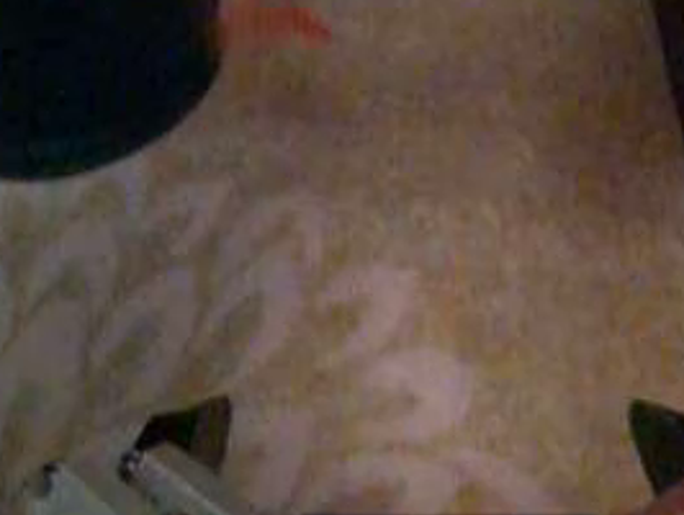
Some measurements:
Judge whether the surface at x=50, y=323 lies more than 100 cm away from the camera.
nope
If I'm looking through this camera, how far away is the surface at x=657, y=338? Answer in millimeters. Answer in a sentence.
The surface at x=657, y=338 lies at roughly 455 mm from the camera.
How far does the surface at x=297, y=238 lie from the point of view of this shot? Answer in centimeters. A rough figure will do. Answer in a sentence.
The estimated depth of the surface at x=297, y=238 from the camera is 51 cm.
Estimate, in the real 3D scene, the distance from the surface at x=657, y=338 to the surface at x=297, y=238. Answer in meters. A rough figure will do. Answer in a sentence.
distance from the surface at x=657, y=338 to the surface at x=297, y=238 is roughly 0.21 m
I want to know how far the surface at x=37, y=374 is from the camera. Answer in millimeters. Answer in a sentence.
From the viewpoint of this photo, the surface at x=37, y=374 is 456 mm away.
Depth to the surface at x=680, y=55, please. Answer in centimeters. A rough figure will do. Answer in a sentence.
The surface at x=680, y=55 sits 56 cm from the camera.
